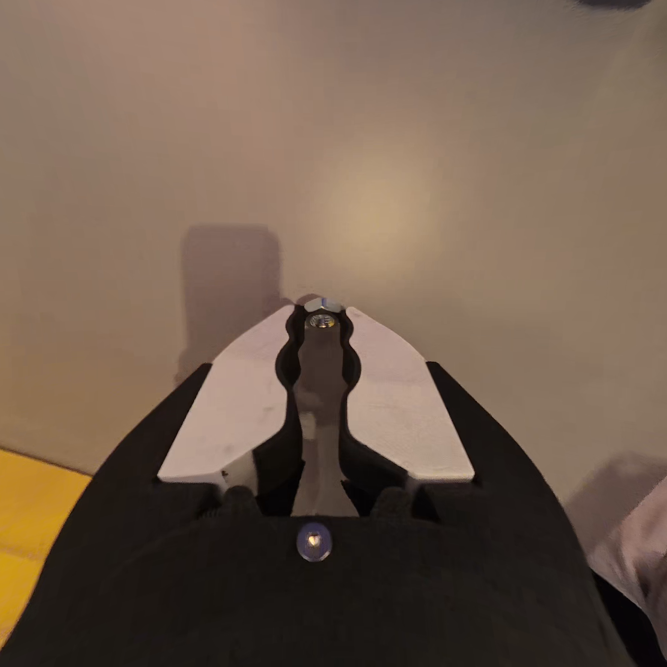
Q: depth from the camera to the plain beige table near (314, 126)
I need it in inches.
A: 5.4 inches.
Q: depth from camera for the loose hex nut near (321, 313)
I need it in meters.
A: Somewhere near 0.141 meters.
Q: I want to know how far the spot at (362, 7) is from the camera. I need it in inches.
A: About 5.0 inches.
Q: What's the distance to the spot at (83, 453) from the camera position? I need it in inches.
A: Maybe 6.9 inches.
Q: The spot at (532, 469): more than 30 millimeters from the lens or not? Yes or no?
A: yes
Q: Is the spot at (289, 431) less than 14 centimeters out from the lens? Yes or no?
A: yes
